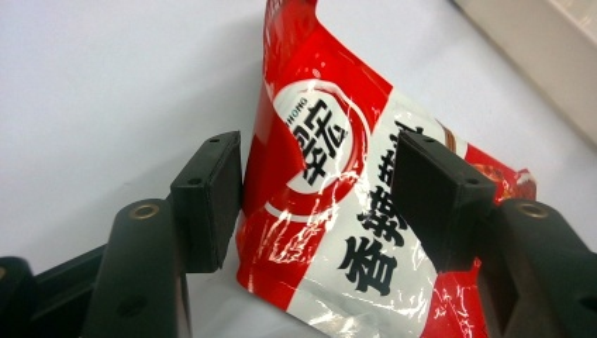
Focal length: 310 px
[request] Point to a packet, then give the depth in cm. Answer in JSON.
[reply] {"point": [331, 211], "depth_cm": 15.3}
